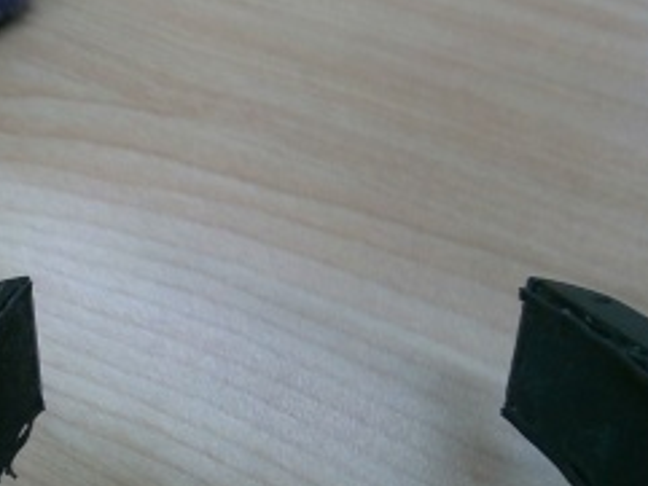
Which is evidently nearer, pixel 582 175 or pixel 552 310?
pixel 552 310

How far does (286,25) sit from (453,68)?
49 millimetres

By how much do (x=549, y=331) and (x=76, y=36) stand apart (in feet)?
0.518

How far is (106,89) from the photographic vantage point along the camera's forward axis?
165mm

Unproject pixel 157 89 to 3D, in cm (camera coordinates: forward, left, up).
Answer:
(16.4, 4.8, 4.4)

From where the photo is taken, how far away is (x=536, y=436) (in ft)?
0.314

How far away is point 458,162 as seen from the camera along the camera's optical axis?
15.3cm

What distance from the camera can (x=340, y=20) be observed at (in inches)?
6.91

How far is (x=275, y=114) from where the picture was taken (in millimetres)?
160

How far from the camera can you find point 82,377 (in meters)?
0.126

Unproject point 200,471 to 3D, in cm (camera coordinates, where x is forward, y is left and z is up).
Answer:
(11.8, 2.6, -4.8)

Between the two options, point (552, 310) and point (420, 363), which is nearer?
point (552, 310)

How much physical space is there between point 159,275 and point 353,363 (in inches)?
1.98

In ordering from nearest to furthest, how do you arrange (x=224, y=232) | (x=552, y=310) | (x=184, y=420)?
1. (x=552, y=310)
2. (x=184, y=420)
3. (x=224, y=232)

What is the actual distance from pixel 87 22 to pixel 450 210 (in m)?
0.125

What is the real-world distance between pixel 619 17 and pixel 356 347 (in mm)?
118

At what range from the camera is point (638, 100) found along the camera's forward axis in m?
0.162

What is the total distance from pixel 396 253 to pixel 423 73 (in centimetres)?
5.5

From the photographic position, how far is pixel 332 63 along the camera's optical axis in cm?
16.8

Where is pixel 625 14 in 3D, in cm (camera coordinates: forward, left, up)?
(17.4, -7.9, 6.1)

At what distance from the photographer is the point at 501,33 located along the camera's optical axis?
172 mm

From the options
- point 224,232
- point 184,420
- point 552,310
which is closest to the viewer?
point 552,310

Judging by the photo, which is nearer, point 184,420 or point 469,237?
point 184,420
